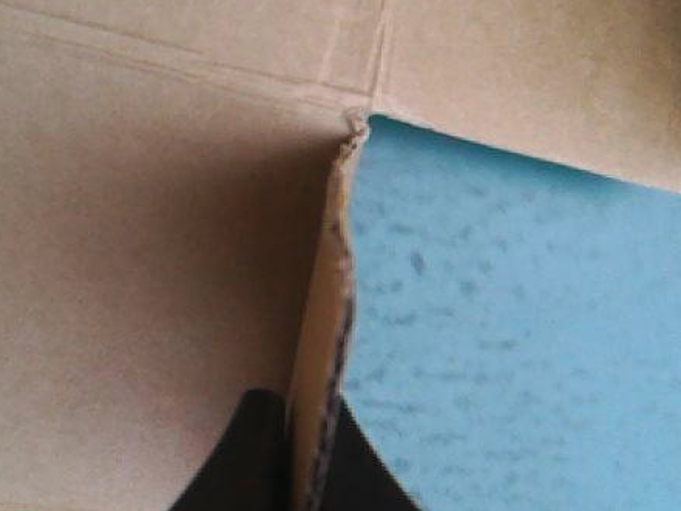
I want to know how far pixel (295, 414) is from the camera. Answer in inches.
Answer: 4.3 inches
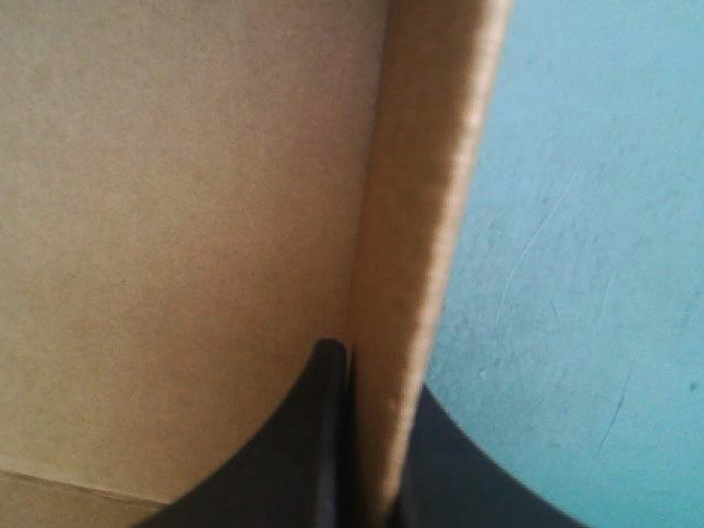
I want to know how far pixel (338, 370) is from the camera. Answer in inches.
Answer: 4.1 inches
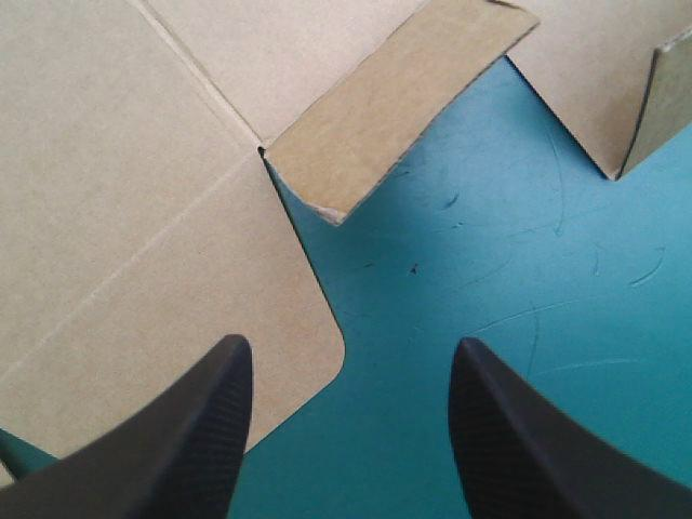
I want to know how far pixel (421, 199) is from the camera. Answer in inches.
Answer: 8.8 inches
